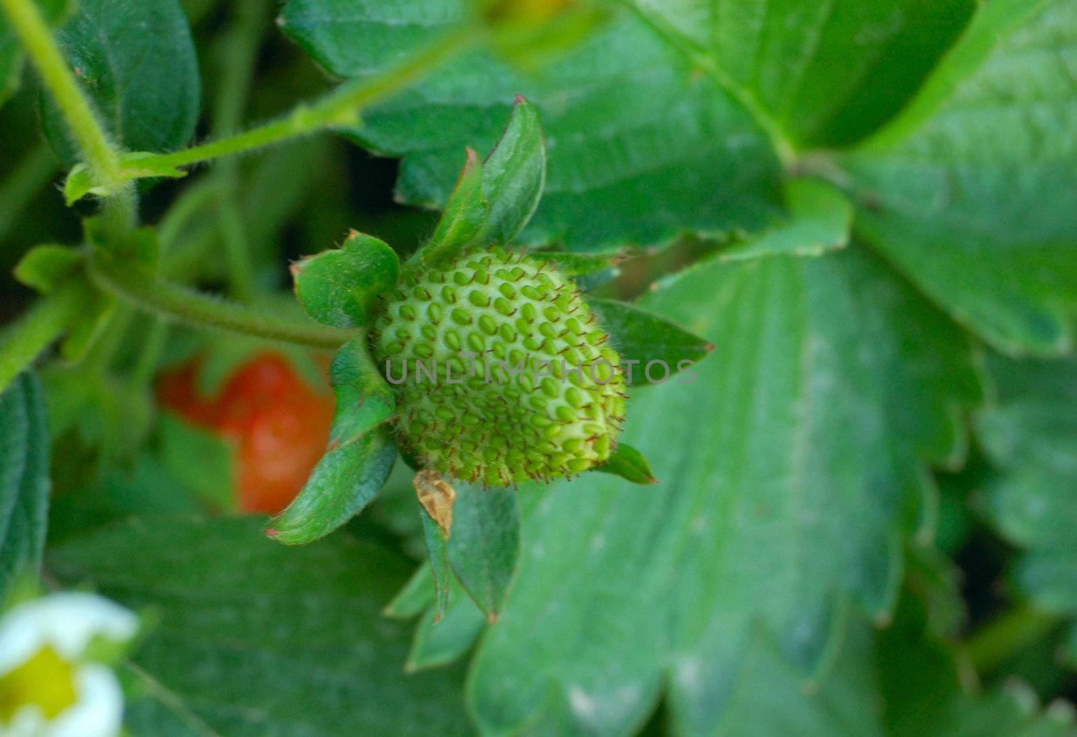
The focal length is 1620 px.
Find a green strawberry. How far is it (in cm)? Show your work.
Position in the image: (500, 371)
Endpoints: (390, 293), (612, 450)
Size in pixels = √((612 − 390)² + (450 − 293)²) = 272 px
Actual size ≈ 2.0 cm
Distance = focal length × actual size ÷ size in pixels = 1620 × 2.0 ÷ 272 = 11.9 cm
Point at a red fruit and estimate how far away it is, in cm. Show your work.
Position in the image: (260, 426)
Endpoints: (188, 363), (309, 471)
Size in pixels = √((309 − 188)² + (471 − 363)²) = 162 px
Actual size ≈ 1.7 cm
Distance = focal length × actual size ÷ size in pixels = 1620 × 1.7 ÷ 162 = 17.0 cm
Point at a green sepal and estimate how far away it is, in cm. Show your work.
Position in the image: (493, 191)
Endpoints: (430, 264), (538, 113)
Size in pixels = √((538 − 430)² + (264 − 113)²) = 186 px
Actual size ≈ 1.4 cm
Distance = focal length × actual size ÷ size in pixels = 1620 × 1.4 ÷ 186 = 12.2 cm
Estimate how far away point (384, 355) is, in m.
0.120
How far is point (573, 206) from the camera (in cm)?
15.0
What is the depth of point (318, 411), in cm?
17.8
